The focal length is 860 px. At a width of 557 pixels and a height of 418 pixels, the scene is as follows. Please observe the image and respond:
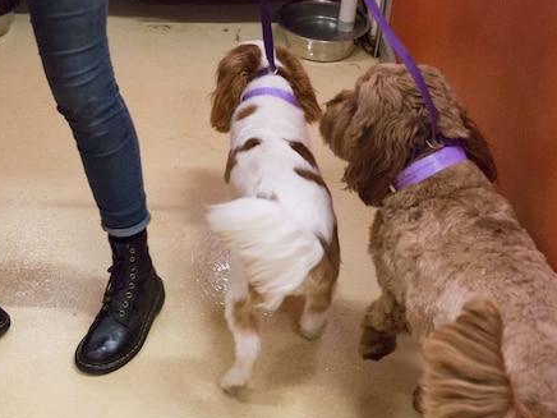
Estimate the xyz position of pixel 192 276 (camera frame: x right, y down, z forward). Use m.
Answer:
(-0.20, 0.16, 2.00)

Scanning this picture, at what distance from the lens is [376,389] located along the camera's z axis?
1.77 m

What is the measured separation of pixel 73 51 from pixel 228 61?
0.57 meters

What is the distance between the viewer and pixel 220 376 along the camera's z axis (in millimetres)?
1745

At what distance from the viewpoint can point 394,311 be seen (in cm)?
166

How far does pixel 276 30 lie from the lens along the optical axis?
308 cm

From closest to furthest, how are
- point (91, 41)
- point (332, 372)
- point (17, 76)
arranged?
1. point (91, 41)
2. point (332, 372)
3. point (17, 76)

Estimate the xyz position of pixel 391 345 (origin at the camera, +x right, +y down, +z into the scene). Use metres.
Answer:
(0.23, 0.29, 1.81)

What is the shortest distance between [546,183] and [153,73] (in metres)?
1.56

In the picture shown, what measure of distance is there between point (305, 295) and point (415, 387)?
291mm

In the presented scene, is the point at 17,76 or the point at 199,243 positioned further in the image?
the point at 17,76

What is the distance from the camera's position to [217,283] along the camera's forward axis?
199 centimetres

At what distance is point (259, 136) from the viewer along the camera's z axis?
174 cm

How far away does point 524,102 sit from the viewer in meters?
1.71

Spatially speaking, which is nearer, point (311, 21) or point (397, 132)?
point (397, 132)

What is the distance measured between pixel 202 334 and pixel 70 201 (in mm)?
588

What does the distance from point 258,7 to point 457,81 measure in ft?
4.25

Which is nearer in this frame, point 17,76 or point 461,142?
point 461,142

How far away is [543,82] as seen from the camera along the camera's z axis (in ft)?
5.32

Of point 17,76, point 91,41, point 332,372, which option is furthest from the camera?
point 17,76

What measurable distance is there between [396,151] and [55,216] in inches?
38.1

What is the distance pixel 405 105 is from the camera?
1581 millimetres

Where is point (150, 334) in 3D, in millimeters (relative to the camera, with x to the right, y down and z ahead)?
(-277, 270, 1828)
